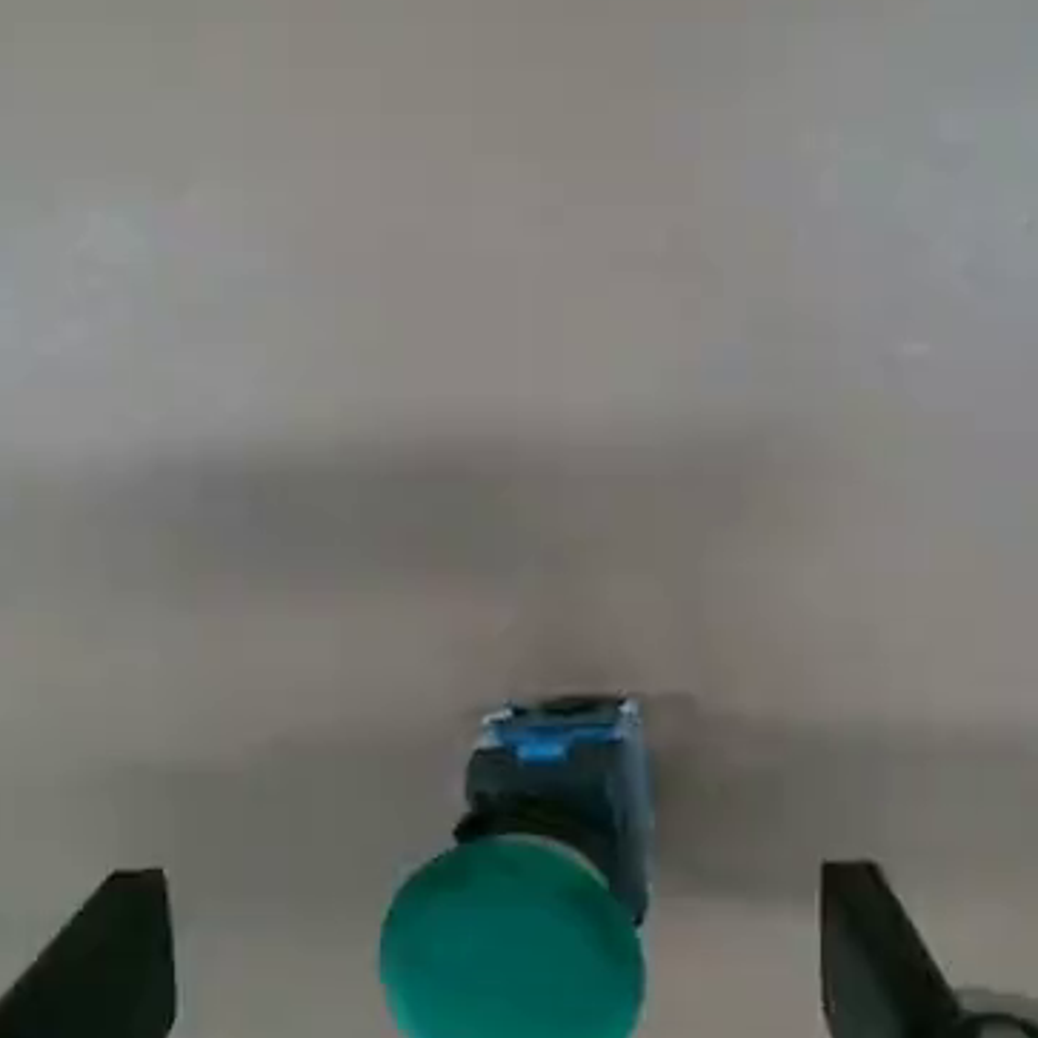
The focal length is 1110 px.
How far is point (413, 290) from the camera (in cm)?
22.4
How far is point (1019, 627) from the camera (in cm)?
21.4
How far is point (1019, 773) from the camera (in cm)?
21.7
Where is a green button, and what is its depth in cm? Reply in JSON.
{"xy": [510, 950], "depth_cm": 15.7}
